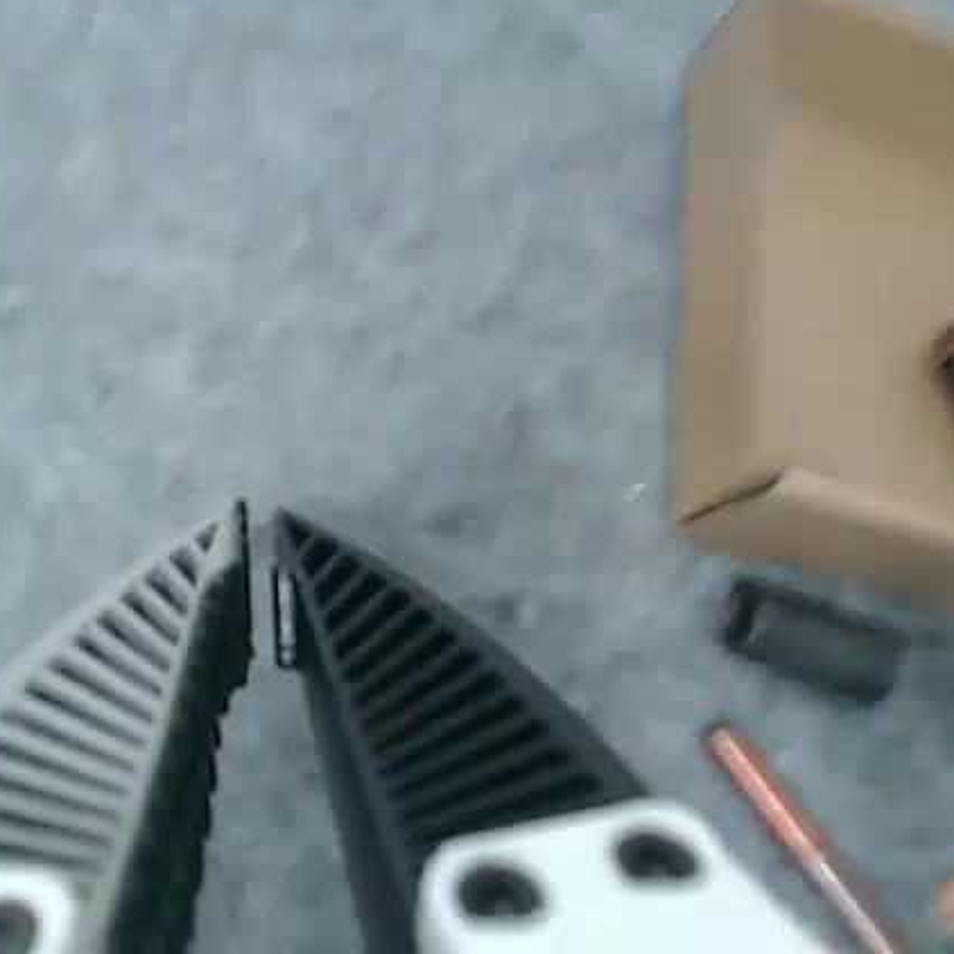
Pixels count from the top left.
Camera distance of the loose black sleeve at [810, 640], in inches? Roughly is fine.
around 8 in
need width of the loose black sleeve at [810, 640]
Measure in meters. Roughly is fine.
around 0.02 m
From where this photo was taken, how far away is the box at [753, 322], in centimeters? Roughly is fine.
around 22 cm
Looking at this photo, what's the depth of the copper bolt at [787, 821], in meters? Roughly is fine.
around 0.20 m
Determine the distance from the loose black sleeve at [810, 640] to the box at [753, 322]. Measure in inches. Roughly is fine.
around 3 in
